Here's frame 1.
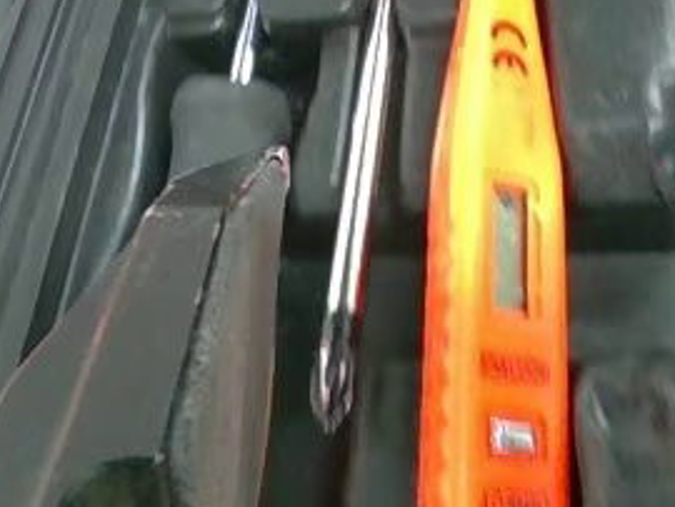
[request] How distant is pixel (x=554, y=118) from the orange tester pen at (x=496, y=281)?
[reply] 2.8cm
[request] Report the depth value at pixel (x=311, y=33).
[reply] 15.0cm
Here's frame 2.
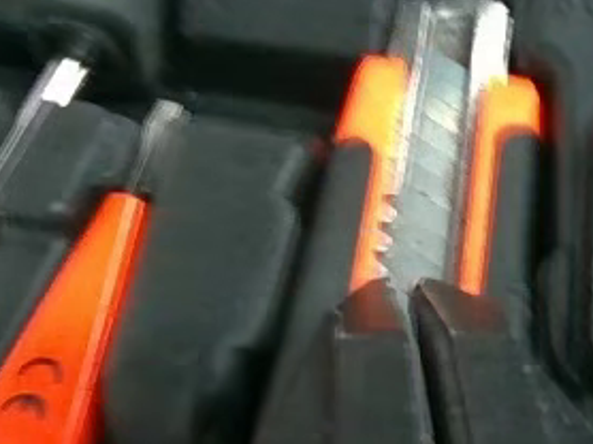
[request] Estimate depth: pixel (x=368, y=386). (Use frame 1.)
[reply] 13.3cm
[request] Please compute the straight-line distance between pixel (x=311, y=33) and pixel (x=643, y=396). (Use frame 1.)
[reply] 7.4cm
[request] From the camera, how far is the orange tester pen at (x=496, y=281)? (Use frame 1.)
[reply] 11.5cm
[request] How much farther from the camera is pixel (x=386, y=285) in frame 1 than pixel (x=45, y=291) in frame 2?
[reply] 3.4cm
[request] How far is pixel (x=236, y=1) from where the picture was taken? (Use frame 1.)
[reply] 15.8cm
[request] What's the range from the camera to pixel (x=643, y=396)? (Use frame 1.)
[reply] 11.4cm
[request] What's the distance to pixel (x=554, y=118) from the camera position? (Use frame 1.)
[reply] 12.9cm
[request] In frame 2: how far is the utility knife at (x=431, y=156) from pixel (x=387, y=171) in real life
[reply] 0.8cm
